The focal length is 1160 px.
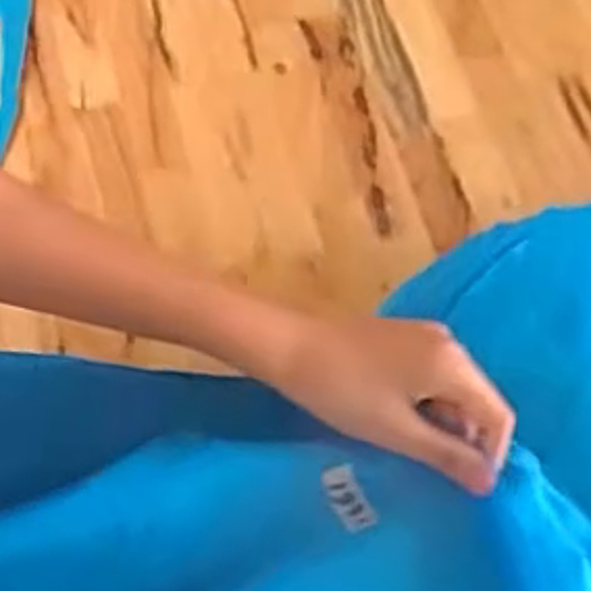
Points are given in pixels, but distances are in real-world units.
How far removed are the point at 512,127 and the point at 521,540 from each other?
395 millimetres

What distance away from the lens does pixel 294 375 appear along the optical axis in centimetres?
56.2

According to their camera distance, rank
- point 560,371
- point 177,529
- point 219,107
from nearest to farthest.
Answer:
point 177,529
point 560,371
point 219,107

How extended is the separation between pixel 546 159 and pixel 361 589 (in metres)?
0.427

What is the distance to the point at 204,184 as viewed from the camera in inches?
32.91

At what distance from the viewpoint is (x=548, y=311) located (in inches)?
27.19

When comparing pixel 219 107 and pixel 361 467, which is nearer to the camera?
pixel 361 467

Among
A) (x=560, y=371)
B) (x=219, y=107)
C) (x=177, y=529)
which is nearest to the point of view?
(x=177, y=529)

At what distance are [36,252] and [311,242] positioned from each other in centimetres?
32.6

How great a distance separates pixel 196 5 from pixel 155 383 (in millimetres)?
393

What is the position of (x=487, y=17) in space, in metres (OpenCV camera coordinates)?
(0.151, -0.220, 0.928)

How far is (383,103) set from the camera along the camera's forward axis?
863mm

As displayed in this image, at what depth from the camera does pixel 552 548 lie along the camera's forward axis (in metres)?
0.586

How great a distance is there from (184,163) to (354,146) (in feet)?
0.407

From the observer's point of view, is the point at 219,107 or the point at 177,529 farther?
the point at 219,107

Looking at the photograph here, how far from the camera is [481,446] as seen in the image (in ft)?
1.910

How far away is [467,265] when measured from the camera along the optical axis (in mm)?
720

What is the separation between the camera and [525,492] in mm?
596

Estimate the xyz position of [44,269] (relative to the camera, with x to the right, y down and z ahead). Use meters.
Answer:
(-0.115, -0.012, 0.527)

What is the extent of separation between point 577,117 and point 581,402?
306mm

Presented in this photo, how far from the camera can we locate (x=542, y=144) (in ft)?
2.893

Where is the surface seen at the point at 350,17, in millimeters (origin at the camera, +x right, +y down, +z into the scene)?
(43, -217, 904)
